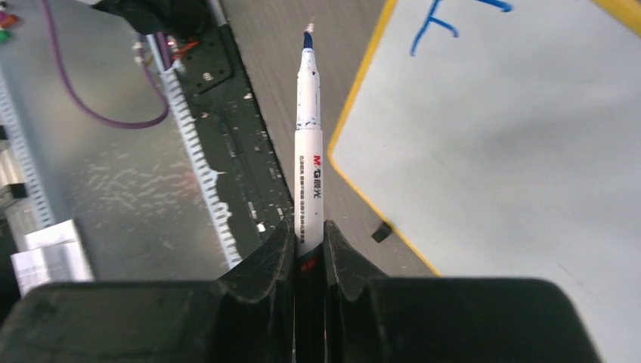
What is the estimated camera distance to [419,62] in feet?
0.67

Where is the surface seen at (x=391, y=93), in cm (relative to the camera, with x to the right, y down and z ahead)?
(5.5, -6.7, 23.8)

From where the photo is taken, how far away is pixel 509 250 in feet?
0.86

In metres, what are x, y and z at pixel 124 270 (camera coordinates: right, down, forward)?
(-0.325, 0.143, 0.548)

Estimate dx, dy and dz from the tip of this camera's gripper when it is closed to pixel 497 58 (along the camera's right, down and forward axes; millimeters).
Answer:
(96, -83, 16)

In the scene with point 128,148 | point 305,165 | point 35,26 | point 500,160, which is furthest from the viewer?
point 35,26

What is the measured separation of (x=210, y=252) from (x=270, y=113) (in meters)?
0.22

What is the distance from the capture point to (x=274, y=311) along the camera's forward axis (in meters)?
0.06

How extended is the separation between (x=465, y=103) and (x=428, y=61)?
0.03m

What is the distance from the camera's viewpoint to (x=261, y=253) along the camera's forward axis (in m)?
0.10

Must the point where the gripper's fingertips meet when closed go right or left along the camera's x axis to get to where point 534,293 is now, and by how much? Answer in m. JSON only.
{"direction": "right", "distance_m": 0.026}

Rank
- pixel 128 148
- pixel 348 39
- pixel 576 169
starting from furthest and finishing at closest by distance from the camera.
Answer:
pixel 128 148 > pixel 348 39 > pixel 576 169

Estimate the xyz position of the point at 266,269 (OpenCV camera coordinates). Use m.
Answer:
(-0.013, 0.022, 0.087)

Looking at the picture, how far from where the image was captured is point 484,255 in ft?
0.95

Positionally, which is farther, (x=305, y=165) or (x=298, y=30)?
(x=298, y=30)

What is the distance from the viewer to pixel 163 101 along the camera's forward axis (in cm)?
48.4

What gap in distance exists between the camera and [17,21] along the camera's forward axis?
22.59 inches

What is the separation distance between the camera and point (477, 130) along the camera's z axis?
204 millimetres

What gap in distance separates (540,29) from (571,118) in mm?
47

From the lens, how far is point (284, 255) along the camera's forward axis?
0.10 metres

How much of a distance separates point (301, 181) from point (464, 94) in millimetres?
131

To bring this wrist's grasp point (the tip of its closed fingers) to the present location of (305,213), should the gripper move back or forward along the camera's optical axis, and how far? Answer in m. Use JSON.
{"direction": "back", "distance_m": 0.032}

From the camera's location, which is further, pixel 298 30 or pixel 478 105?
pixel 298 30

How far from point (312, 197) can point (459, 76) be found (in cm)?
12.9

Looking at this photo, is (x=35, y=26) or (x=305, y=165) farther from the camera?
(x=35, y=26)

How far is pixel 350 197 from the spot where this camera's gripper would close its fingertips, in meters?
0.26

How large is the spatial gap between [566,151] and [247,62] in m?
0.38
